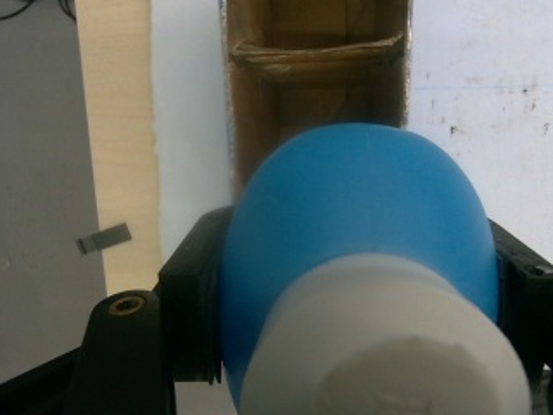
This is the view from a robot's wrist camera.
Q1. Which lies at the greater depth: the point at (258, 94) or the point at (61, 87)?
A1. point at (61, 87)

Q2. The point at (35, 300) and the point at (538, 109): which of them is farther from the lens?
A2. point at (35, 300)

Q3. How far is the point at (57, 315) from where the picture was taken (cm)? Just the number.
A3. 122.0

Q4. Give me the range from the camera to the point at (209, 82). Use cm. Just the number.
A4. 39.0

